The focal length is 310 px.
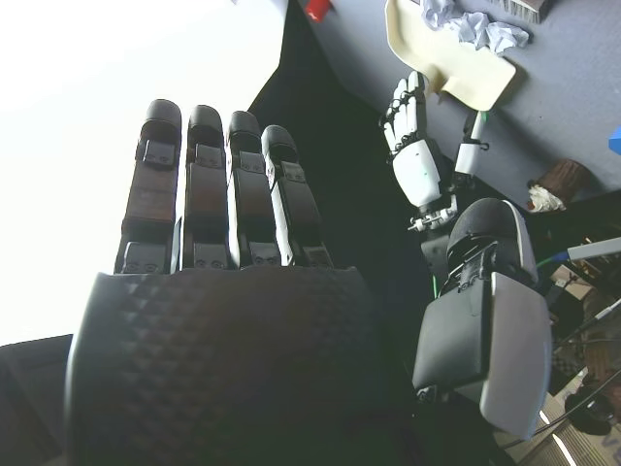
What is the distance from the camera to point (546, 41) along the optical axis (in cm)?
28.5

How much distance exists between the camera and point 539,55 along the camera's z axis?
305 millimetres

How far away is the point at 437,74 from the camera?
45.6 centimetres

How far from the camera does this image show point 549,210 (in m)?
0.452

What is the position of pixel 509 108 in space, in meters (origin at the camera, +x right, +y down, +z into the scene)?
(0.276, -0.188, 0.421)

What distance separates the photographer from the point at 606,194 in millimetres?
441

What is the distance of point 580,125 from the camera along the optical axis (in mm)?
353

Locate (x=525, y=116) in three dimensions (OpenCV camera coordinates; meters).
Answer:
(0.292, -0.173, 0.411)

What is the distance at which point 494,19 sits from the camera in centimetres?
30.5

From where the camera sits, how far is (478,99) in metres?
0.433

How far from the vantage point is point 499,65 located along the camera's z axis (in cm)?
36.0

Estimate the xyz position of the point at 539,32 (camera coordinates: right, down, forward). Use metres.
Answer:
(0.217, -0.201, 0.281)
